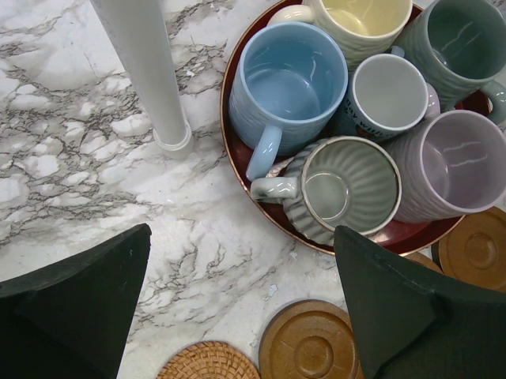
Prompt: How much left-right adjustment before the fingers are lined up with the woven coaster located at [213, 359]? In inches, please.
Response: 1.3in to the left

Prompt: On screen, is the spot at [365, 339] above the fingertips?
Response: no

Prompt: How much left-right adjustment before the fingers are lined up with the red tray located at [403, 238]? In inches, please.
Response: 6.5in to the right

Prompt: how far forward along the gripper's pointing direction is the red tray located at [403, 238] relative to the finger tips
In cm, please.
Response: 9.4cm

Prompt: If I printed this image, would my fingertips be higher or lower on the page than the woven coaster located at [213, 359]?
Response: higher

